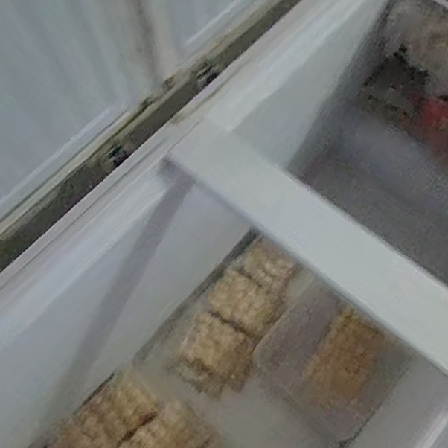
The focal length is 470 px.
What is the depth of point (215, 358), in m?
1.179
